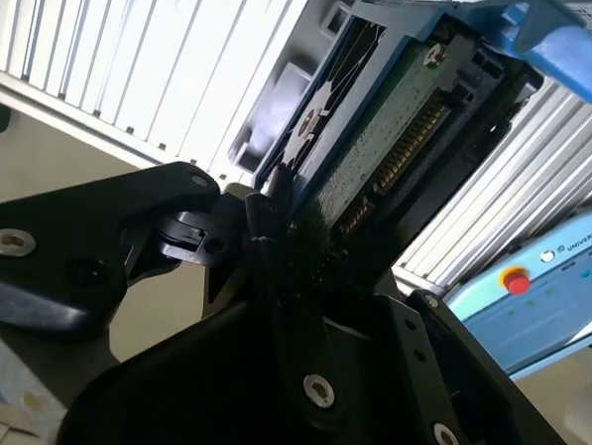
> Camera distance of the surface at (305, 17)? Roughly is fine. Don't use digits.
thirty-nine centimetres
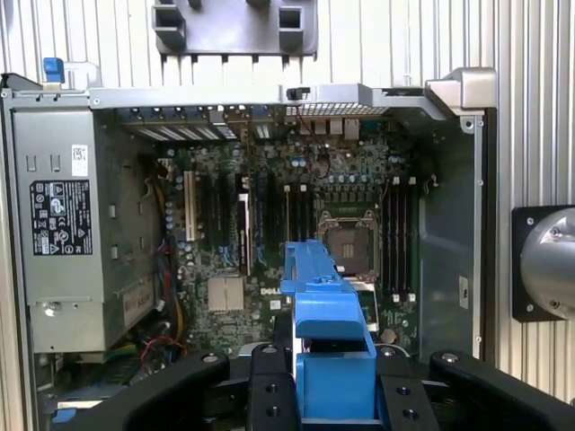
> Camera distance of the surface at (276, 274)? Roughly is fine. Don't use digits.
forty-six centimetres
